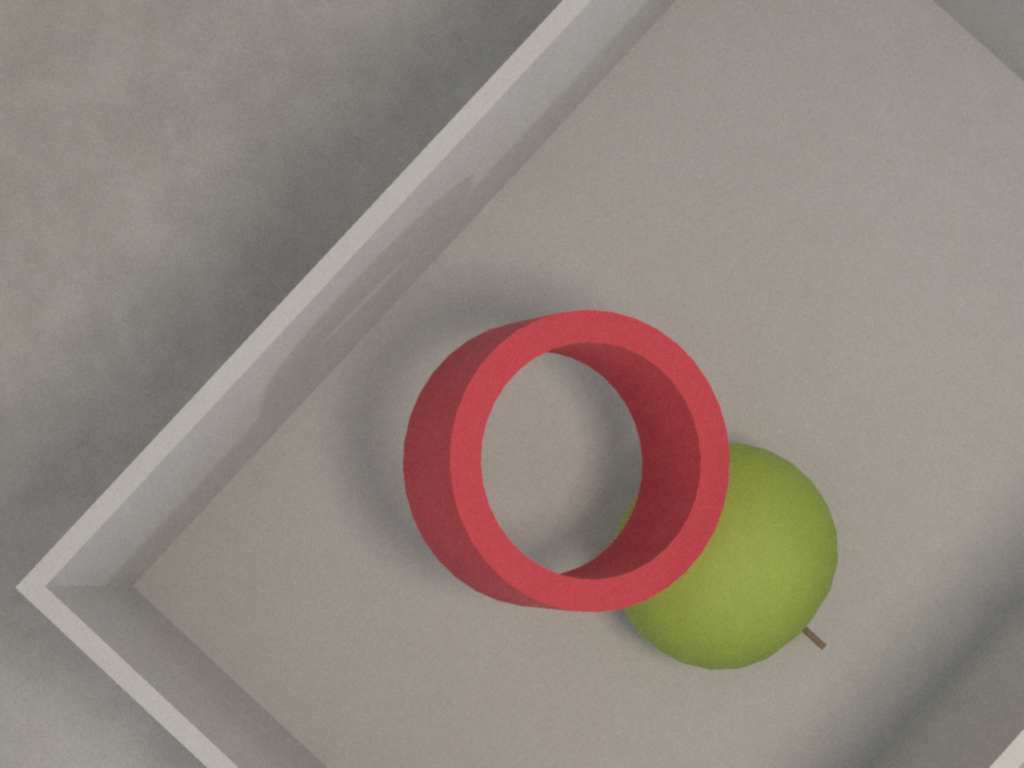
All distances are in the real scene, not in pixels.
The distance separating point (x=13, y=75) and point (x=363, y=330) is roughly 6.6 inches.
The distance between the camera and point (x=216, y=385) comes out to 29.0 inches.
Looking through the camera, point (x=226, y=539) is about 35.4 inches away.
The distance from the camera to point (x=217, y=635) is 35.2 inches.
